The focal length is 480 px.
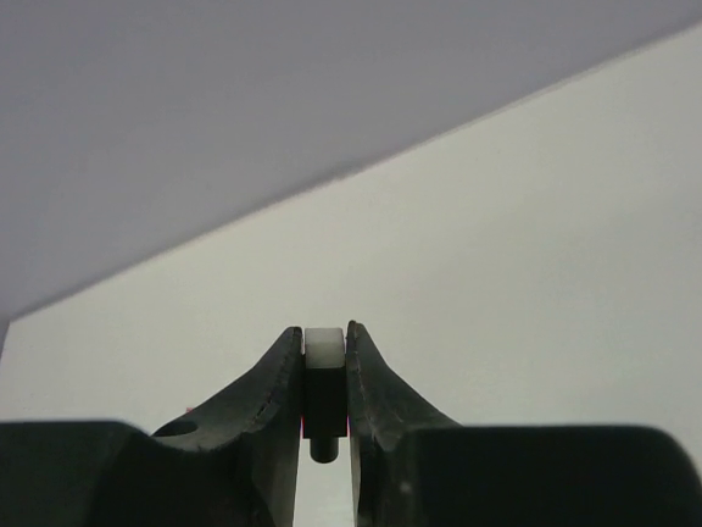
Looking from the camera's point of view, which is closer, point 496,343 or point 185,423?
point 185,423

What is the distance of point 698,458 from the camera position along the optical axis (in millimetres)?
248

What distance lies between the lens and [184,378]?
475mm

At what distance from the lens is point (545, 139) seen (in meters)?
0.364

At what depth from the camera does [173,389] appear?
0.478 metres

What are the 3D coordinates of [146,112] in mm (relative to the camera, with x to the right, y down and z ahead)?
(-163, -120, 382)

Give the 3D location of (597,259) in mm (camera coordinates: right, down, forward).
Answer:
(160, -3, 312)

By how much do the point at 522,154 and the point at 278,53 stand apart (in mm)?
196

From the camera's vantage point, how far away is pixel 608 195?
324mm

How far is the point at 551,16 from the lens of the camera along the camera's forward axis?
33.2 centimetres

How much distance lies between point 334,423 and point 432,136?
0.341m

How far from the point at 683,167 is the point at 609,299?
97 millimetres

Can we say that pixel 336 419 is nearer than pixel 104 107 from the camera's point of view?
Yes

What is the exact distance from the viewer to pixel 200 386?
1.509 ft

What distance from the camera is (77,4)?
0.299m

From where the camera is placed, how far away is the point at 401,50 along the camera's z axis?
1.142ft

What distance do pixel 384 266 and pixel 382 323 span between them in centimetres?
4.9

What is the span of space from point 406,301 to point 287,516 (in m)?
0.290

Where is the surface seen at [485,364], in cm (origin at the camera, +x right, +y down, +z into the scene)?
(9.1, 6.8, 32.5)

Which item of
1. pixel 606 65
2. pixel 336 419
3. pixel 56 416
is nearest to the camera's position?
pixel 336 419

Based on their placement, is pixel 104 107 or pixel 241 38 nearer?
pixel 241 38

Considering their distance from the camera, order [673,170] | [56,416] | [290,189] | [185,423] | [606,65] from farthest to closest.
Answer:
1. [56,416]
2. [290,189]
3. [606,65]
4. [673,170]
5. [185,423]

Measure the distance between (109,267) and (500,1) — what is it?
52.7cm
